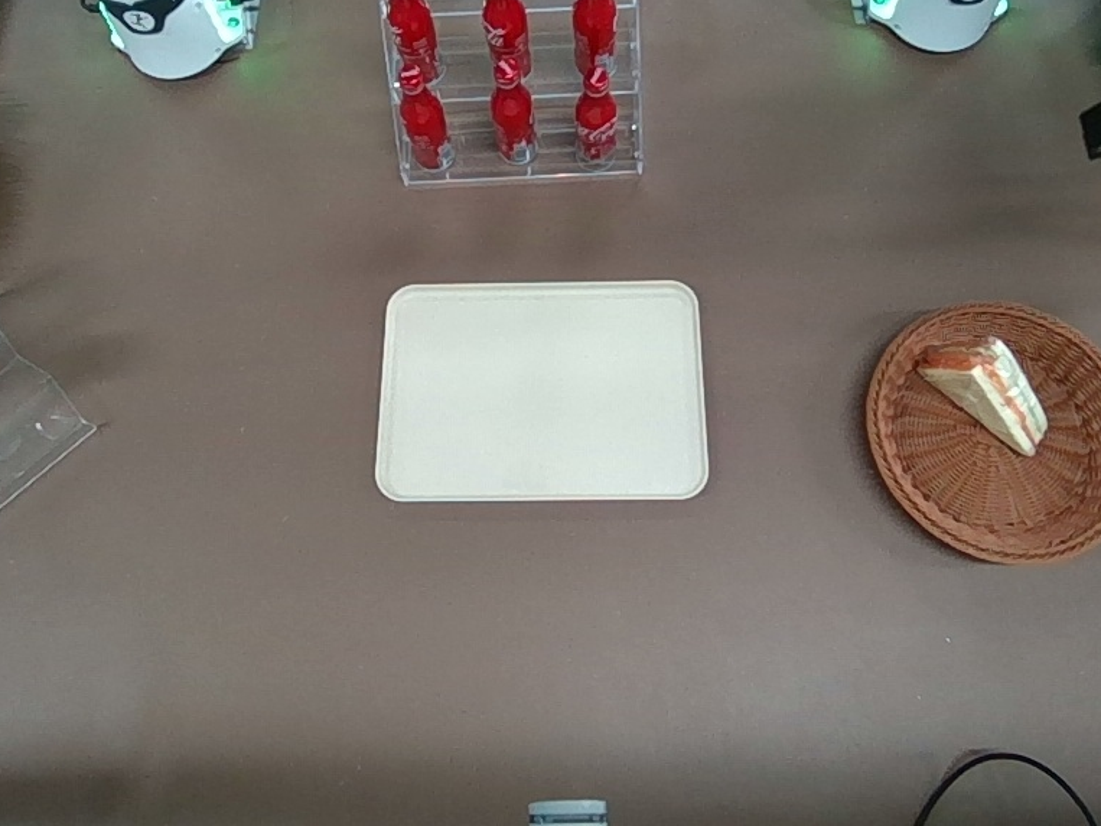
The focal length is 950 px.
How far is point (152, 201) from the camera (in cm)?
123.8
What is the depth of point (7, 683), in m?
1.01
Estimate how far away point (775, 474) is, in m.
1.06
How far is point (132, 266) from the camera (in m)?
1.20
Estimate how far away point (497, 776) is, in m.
0.96
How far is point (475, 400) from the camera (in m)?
1.11
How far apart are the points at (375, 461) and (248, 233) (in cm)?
35.3
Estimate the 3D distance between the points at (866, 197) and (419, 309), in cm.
57.5
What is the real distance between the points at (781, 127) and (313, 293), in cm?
63.4
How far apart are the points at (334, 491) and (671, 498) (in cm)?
38.1
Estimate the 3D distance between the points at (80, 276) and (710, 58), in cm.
86.7
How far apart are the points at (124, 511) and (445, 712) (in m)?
0.43
